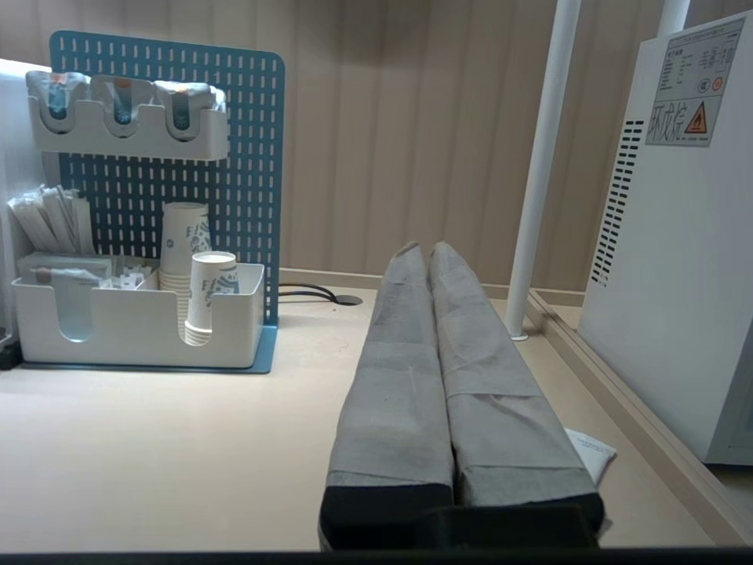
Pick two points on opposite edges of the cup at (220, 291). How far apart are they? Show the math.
Real span ≈ 5.6 cm
Edge pixels: (190, 289), (238, 293)
Span in the image = √((238 - 190)² + (293 - 289)²) = 48 px
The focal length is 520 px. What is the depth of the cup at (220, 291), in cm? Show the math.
Distance from the camera = focal length × real span / span in the image = 520 × 5.6 / 48 = 60.7 cm
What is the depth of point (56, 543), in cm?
37.6
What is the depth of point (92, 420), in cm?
52.5
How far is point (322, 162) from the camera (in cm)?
96.3
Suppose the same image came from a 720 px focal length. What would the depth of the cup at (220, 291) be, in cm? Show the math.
Distance from the camera = focal length × real span / span in the image = 720 × 5.6 / 48 = 84.0 cm
